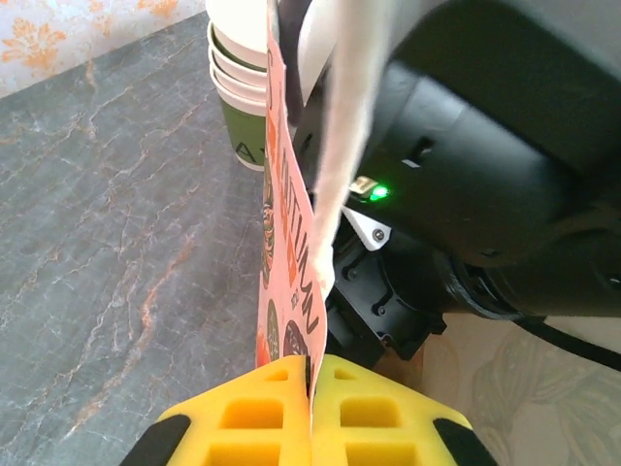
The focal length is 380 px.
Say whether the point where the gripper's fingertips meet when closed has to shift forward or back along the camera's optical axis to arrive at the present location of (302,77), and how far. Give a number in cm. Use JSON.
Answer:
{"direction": "forward", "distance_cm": 2.9}

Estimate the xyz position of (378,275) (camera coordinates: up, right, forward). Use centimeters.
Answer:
(-2.0, 3.5, 18.3)

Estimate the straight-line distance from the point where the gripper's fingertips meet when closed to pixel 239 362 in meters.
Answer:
0.237

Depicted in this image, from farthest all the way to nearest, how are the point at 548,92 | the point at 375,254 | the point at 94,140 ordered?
the point at 94,140, the point at 375,254, the point at 548,92

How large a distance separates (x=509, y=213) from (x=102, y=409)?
1.031ft

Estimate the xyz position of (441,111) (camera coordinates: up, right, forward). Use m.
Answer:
(0.024, 0.026, 0.074)

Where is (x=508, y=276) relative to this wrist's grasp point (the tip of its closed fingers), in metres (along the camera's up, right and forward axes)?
(0.021, 0.066, 0.031)

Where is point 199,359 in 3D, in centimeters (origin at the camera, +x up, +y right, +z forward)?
(-10.2, -8.6, 30.9)

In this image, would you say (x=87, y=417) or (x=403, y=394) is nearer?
(x=403, y=394)

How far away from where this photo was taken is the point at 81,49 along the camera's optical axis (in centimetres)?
40.1

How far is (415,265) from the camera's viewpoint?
0.536 ft

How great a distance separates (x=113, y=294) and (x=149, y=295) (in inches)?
1.19

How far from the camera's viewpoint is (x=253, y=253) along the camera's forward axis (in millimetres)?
352

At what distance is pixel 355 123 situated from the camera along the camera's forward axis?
0.074 m

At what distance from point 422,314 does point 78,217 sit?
31.1cm

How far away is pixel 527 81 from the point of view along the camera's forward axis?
0.065 metres

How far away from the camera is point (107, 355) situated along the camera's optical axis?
0.301 meters

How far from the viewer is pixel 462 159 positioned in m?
0.079

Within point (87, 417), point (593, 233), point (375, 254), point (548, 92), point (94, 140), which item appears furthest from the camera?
point (94, 140)

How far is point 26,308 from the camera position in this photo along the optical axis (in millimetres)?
306

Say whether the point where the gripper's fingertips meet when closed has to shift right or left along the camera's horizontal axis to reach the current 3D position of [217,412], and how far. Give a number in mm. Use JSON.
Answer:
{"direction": "left", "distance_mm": 16}

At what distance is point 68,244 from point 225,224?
13.7cm

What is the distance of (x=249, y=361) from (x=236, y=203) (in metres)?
0.147

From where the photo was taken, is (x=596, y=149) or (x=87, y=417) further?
(x=87, y=417)

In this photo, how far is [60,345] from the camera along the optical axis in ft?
0.982

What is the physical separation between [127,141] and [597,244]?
39.3 centimetres

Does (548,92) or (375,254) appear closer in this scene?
(548,92)
